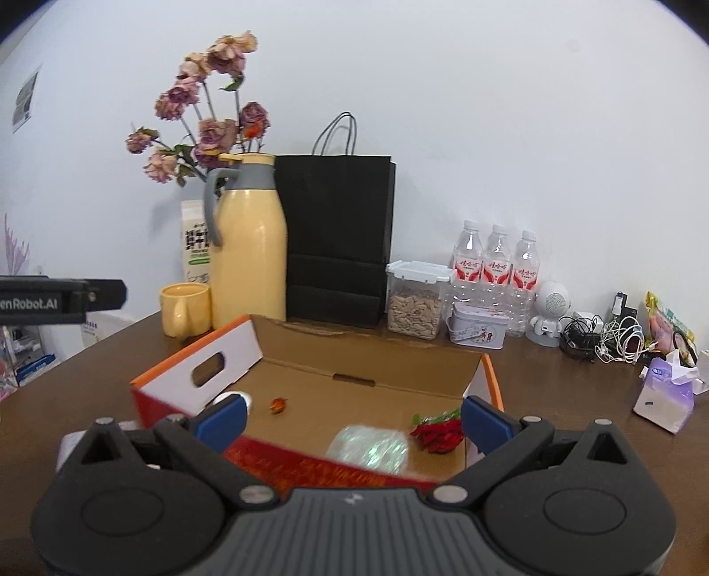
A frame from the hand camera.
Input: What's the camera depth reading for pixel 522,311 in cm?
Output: Approx. 63.7 cm.
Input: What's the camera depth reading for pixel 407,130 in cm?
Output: Approx. 61.7 cm.
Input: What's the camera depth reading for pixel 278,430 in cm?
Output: Approx. 33.7 cm.
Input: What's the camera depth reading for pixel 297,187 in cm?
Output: Approx. 61.2 cm.
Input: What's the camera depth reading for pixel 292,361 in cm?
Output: Approx. 47.0 cm.
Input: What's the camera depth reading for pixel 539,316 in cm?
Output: Approx. 64.5 cm.
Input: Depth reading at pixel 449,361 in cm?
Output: Approx. 40.5 cm.
